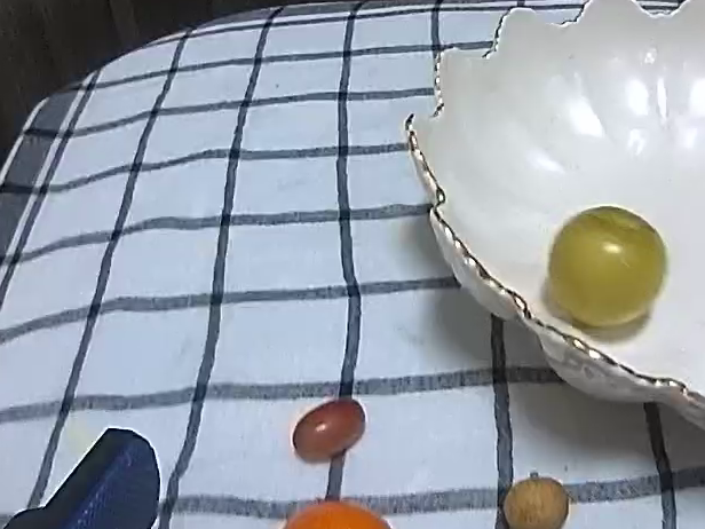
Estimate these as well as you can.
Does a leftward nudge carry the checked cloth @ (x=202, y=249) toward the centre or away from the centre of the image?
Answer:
Away from the centre
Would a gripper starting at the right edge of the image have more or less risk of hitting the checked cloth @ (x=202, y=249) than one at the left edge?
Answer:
Less
